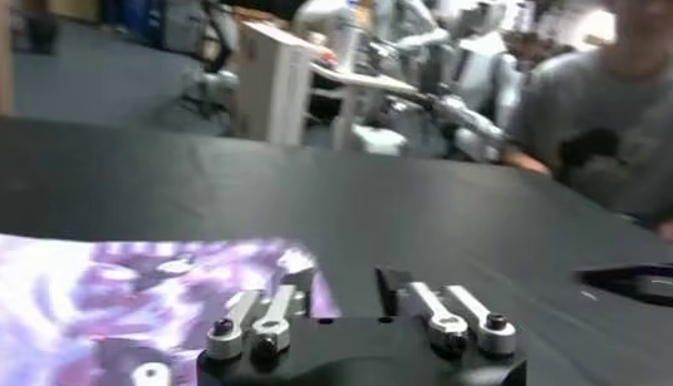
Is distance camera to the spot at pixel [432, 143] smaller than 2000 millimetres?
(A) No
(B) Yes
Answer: A
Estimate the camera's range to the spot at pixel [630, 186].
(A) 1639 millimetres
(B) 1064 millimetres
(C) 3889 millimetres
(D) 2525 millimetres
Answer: B
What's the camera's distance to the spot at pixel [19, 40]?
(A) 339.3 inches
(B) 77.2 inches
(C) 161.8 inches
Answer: C
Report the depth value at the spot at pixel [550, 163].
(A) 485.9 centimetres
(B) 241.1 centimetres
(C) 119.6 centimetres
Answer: C
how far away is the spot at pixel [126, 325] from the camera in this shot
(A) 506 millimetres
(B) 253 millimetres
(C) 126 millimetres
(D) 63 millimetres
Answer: B
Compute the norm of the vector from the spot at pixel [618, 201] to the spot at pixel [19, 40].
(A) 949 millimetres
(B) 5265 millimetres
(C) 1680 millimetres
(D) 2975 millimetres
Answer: B
